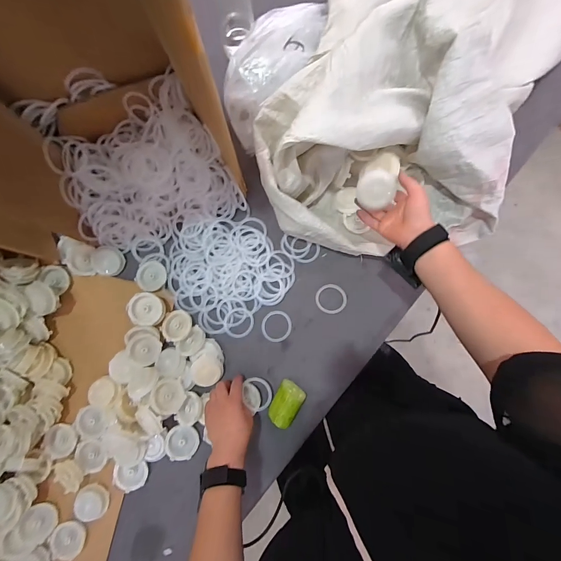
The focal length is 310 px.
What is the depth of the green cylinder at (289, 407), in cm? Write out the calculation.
Edges: (297, 384), (275, 426)
Actual span ≈ 8.5 cm
Apparent span = √((297 - 275)² + (426 - 384)²) = 47 px
Distance from the camera = focal length × actual span / apparent span = 310 × 8.5 / 47 = 56.1 cm
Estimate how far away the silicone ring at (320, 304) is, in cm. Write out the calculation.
Edges: (314, 299), (347, 299)
Actual span ≈ 6.3 cm
Apparent span = 347 - 314 = 33 px
Distance from the camera = focal length × actual span / apparent span = 310 × 6.3 / 33 = 59.2 cm
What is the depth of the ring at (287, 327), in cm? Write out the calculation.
Edges: (276, 310), (276, 342)
Actual span ≈ 6.2 cm
Apparent span = 342 - 310 = 32 px
Distance from the camera = focal length × actual span / apparent span = 310 × 6.2 / 32 = 60.1 cm
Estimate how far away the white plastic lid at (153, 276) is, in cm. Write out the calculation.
Edges: (135, 277), (167, 277)
Actual span ≈ 6.1 cm
Apparent span = 167 - 135 = 32 px
Distance from the camera = focal length × actual span / apparent span = 310 × 6.1 / 32 = 59.1 cm
